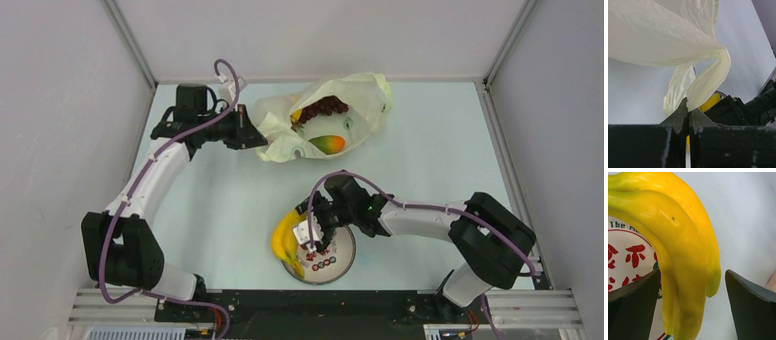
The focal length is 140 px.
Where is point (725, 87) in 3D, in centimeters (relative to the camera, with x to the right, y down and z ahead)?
(11.8, 1.2, 49.3)

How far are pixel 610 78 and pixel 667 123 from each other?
0.265 m

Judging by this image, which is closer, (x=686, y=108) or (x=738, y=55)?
(x=686, y=108)

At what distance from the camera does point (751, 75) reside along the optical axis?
59.9 cm

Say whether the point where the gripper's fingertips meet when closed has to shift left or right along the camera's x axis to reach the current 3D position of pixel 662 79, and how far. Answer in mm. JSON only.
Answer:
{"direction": "left", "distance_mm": 73}

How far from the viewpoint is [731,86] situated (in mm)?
513

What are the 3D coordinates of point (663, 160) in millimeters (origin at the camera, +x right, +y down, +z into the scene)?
(-6, 17, 31)

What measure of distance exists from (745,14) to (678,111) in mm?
660

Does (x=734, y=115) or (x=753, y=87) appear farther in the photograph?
(x=753, y=87)

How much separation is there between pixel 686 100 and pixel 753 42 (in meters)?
0.604

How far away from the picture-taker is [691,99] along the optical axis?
4.84 inches

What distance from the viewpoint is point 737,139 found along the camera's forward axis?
0.108 ft

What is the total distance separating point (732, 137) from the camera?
0.033 meters

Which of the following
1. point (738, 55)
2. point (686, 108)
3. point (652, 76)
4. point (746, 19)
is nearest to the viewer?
point (686, 108)

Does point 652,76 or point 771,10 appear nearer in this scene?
point 652,76

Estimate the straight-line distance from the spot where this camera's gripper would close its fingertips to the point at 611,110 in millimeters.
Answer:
219

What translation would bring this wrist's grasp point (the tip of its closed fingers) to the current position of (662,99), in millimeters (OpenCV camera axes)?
(-72, 22, 204)

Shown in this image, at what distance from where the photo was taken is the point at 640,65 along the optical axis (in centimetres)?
32.7

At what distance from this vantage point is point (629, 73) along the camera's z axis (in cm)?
31.2

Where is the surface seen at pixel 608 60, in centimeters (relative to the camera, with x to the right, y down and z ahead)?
(-18.0, -5.1, 29.0)

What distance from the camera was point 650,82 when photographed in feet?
1.111

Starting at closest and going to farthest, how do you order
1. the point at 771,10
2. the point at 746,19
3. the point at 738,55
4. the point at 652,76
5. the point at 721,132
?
the point at 721,132 < the point at 652,76 < the point at 738,55 < the point at 746,19 < the point at 771,10

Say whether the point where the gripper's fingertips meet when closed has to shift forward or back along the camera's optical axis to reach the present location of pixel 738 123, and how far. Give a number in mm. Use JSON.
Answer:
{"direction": "forward", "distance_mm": 133}

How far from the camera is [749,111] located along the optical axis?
29.9 centimetres

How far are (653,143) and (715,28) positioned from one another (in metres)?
0.516

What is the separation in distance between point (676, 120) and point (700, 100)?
1.42 inches

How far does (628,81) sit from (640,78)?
0.028m
